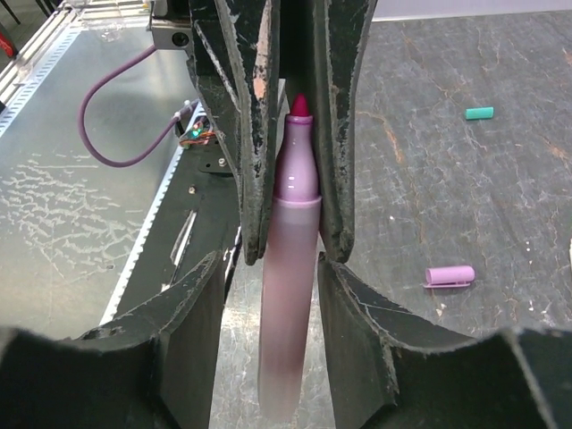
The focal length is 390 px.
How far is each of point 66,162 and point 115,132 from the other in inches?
3.29

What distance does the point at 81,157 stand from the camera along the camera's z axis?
0.562m

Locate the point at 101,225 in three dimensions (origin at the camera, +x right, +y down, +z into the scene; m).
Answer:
(-0.235, 0.014, 0.484)

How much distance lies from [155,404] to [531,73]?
597 mm

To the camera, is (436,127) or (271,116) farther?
(436,127)

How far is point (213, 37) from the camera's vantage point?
121mm

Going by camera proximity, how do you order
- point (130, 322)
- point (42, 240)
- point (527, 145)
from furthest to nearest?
1. point (42, 240)
2. point (527, 145)
3. point (130, 322)

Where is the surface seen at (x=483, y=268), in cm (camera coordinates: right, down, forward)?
(19.1, 5.2, 37.7)

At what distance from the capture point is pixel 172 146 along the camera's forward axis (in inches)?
21.36

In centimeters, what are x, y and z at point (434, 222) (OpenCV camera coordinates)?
(15.7, 0.9, 41.2)

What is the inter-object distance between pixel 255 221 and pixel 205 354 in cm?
3.6

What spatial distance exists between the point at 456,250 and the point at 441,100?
0.219 metres

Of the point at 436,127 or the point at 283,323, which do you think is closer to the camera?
the point at 283,323

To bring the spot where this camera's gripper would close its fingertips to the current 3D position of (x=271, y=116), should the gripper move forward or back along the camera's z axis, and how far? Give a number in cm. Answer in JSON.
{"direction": "back", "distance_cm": 5.8}

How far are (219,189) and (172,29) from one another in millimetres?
351

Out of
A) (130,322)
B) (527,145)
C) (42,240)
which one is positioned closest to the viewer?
(130,322)

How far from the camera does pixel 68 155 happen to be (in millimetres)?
571

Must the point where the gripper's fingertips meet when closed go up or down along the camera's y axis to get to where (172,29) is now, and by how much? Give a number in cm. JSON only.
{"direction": "up", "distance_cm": 8.4}

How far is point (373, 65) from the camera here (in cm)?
56.7

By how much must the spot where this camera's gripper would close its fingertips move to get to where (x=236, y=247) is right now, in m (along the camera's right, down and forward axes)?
(-0.051, 0.020, 0.288)

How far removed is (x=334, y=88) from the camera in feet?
0.299

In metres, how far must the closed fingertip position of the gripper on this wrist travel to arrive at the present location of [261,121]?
0.071

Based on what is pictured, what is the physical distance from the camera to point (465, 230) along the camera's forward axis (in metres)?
0.402

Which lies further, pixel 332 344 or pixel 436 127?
pixel 436 127

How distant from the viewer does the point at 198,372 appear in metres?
0.091

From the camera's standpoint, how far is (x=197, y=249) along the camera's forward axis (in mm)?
441

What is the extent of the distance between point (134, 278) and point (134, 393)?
16.19 inches
